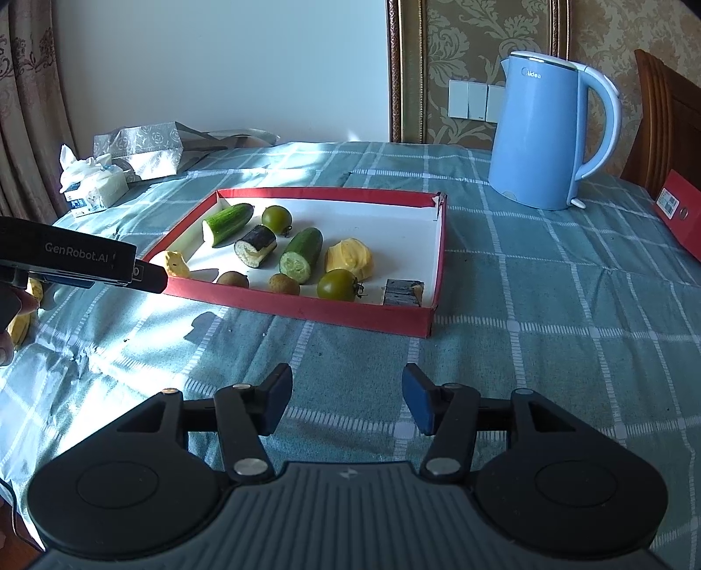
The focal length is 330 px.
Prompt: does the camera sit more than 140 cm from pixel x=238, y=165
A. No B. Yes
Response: A

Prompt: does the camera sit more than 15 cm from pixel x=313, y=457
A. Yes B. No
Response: A

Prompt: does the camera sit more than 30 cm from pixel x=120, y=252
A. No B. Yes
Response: A

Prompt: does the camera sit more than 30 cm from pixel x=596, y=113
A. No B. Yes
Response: B

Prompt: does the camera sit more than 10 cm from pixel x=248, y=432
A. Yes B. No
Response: B

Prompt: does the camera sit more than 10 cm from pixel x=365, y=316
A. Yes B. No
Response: A

